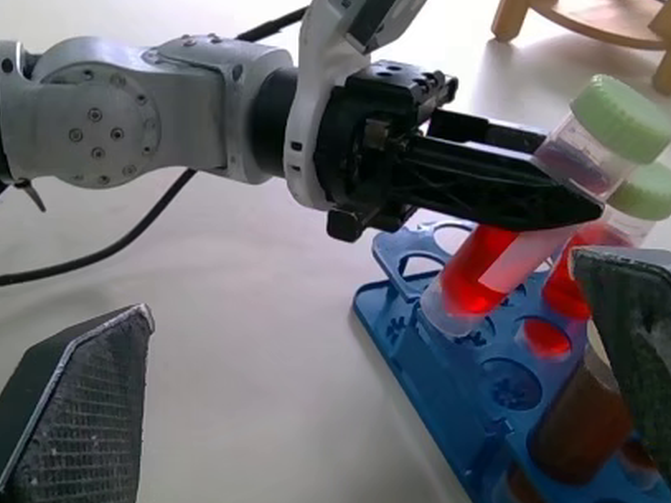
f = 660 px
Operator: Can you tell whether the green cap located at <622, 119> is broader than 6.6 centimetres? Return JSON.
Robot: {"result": false}
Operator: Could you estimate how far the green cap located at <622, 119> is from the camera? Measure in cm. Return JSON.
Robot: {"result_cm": 21.0}
